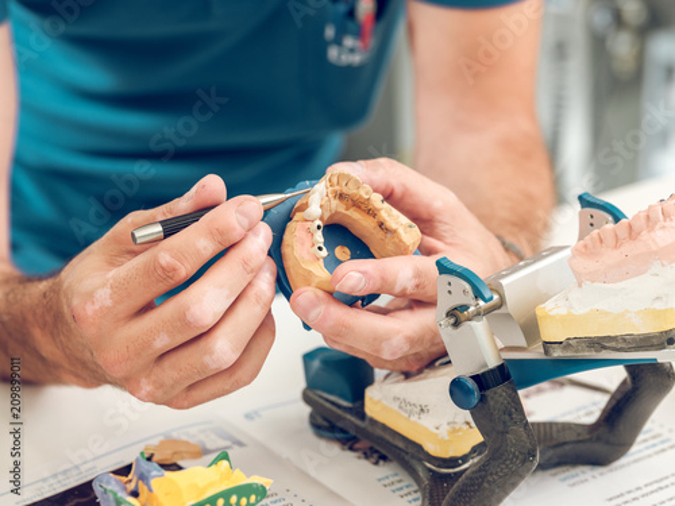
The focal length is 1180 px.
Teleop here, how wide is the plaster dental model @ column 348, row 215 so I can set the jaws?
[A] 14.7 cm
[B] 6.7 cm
B

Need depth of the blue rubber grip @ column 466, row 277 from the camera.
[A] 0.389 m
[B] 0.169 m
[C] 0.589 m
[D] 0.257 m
C

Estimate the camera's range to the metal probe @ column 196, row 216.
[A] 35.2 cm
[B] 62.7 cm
B

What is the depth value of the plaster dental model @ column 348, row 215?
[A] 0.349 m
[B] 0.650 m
B

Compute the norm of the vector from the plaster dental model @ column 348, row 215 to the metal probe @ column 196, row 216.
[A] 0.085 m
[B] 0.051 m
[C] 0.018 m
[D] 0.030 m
A

